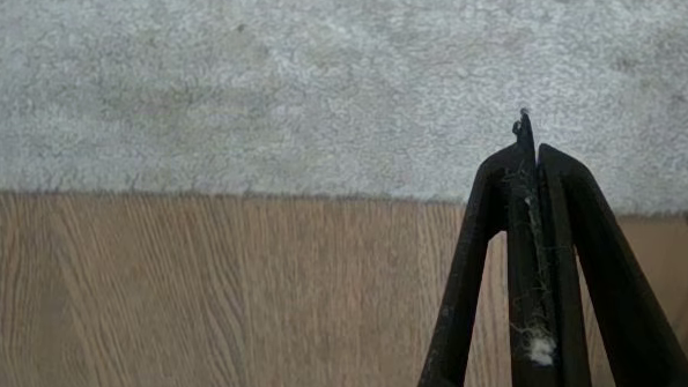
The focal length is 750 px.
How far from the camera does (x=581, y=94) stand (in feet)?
1.433

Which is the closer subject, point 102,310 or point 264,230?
point 264,230

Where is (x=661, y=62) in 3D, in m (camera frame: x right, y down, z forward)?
(0.188, -0.078, 0.420)

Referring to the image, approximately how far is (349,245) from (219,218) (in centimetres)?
9.1

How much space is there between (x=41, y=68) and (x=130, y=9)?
7.3cm

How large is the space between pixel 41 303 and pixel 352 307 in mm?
234

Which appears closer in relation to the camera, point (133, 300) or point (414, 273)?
point (414, 273)

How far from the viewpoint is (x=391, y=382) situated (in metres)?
0.566

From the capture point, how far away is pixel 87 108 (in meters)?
0.507

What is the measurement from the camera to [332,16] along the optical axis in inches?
17.90

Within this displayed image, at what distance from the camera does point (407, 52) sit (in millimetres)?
455

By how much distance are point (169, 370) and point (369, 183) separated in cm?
23.1

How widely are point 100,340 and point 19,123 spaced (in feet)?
0.577

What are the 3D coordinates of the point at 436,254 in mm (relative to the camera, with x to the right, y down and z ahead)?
(65, 44, 515)

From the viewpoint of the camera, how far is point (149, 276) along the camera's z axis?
0.562 m

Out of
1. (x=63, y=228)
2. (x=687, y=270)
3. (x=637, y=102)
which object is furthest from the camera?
(x=63, y=228)

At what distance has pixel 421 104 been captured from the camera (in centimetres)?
46.4

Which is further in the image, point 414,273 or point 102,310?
point 102,310

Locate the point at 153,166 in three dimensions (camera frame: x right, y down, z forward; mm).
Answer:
(-122, -16, 516)

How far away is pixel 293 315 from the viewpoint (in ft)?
1.817

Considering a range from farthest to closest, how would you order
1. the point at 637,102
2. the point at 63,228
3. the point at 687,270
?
the point at 63,228 > the point at 687,270 > the point at 637,102

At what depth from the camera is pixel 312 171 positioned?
496 millimetres

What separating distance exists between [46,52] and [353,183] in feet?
0.671
